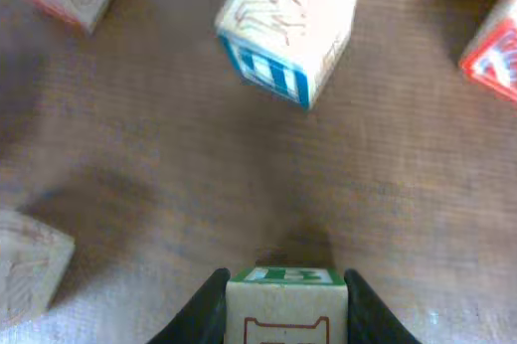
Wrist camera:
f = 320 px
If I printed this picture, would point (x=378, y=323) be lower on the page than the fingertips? yes
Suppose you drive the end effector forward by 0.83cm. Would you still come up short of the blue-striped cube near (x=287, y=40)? yes
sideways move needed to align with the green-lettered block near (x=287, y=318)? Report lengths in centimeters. right 0.1cm
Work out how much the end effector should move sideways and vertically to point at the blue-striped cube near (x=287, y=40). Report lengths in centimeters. right 0.1cm, up 6.6cm
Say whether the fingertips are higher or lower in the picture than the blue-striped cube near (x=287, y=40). lower
